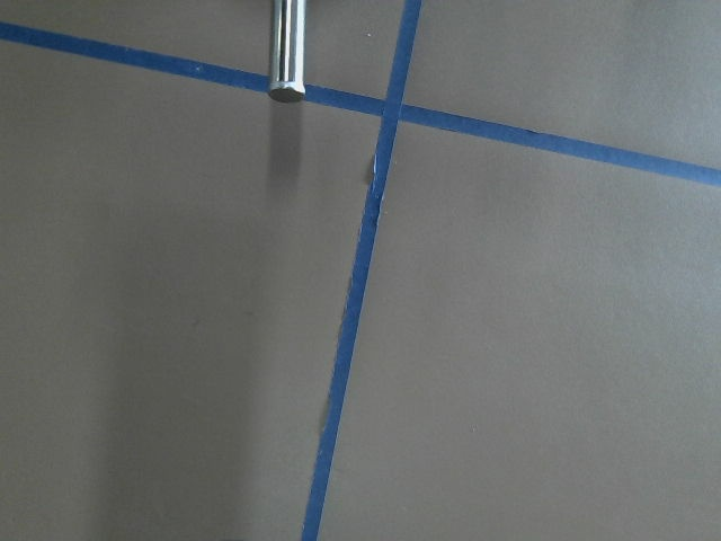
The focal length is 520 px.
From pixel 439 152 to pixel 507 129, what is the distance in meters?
0.045

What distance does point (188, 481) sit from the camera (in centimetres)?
32.2

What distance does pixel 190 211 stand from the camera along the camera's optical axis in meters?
0.315

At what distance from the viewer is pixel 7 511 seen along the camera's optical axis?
31.6 centimetres

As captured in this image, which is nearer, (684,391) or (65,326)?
(65,326)

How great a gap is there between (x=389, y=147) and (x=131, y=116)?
0.155 meters

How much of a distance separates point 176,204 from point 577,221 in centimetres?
24.8

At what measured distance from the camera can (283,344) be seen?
32.2 cm

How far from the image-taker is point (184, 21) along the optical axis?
309mm

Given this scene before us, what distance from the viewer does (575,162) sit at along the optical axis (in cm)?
32.7

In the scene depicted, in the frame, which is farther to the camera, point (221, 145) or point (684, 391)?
point (684, 391)

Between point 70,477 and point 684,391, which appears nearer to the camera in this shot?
point 70,477

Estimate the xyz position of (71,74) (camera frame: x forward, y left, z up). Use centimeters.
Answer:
(30.7, 17.1, 11.5)

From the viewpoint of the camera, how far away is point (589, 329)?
0.332 meters

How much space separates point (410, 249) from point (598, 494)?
202 millimetres

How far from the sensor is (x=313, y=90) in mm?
315

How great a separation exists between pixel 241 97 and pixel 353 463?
236 mm

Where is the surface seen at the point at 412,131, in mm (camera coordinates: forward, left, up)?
(320, -31, 84)

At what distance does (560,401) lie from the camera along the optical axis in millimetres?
333

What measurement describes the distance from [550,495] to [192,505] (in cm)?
22.7

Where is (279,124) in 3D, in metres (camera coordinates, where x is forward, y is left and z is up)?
(0.315, 0.050, 0.087)
